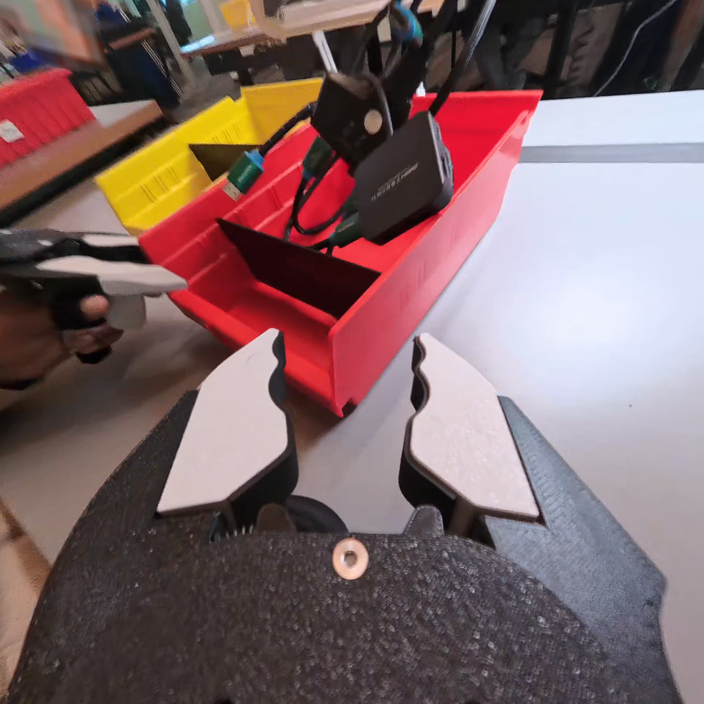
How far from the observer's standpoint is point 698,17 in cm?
135.7

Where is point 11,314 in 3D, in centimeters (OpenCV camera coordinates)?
(-26.4, -2.9, 22.9)

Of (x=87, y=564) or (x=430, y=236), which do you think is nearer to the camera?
(x=87, y=564)

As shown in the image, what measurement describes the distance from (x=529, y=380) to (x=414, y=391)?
0.147m

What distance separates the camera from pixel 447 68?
9.097 ft

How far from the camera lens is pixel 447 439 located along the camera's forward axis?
76 millimetres

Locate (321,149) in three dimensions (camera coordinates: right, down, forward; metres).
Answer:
(-0.024, -0.159, 0.232)

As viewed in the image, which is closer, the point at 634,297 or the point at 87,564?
the point at 87,564

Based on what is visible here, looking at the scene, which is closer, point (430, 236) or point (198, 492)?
point (198, 492)

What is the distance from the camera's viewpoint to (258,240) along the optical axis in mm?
247

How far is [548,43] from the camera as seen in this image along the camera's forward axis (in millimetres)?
1925

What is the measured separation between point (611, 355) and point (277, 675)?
261 millimetres

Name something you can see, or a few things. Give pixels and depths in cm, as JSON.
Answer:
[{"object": "counter", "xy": [571, 304], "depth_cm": 24.0}]

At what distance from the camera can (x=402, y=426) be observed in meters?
0.211

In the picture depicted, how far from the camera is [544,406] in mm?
199

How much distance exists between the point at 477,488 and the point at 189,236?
0.949 feet

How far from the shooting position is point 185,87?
4792 mm

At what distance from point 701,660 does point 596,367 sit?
147mm
